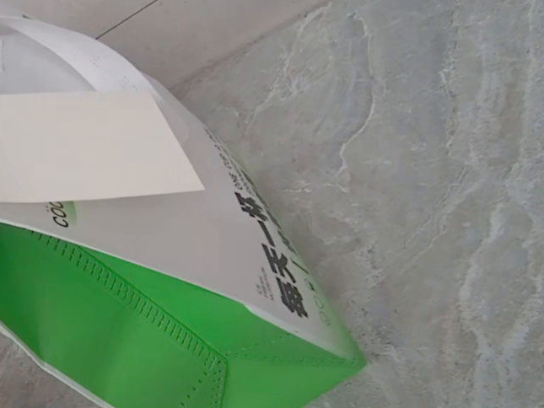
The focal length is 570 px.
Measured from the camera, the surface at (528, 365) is 12.7 in away.
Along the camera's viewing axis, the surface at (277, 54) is 21.8 in out.
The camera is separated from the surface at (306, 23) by 22.2 in.
